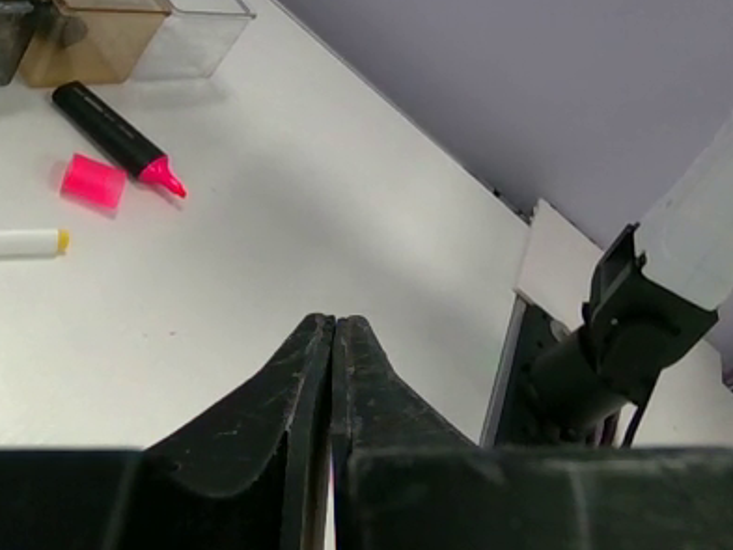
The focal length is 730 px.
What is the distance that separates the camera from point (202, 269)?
425 mm

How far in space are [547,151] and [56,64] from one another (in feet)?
1.623

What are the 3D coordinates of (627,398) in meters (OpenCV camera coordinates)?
(0.173, 0.081, 0.488)

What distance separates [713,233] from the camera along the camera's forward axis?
42.0 centimetres

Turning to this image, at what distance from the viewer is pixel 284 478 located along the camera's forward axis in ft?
0.272

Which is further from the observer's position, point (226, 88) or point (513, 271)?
point (513, 271)

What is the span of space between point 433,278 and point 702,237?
20.7 centimetres

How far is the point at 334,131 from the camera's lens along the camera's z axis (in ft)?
2.028

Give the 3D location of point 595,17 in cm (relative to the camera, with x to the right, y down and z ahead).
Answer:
(21.4, -24.0, 67.1)

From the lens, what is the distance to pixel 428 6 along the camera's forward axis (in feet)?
2.331

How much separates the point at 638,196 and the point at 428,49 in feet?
0.864

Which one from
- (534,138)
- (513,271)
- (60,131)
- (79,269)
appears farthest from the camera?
(534,138)

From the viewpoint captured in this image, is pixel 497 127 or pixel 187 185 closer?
pixel 187 185

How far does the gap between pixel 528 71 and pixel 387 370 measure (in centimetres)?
66.2

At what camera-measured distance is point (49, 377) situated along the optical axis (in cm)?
32.7

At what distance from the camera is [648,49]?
2.205ft

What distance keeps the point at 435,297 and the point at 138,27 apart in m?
0.281

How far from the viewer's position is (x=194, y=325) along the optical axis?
15.64 inches

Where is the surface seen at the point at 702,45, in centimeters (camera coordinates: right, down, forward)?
(30.7, -21.0, 65.7)

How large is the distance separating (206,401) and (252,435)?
0.298 metres

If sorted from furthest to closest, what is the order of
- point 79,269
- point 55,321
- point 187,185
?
point 187,185, point 79,269, point 55,321

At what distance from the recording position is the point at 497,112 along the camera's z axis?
2.447 ft

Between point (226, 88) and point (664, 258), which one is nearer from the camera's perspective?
point (664, 258)
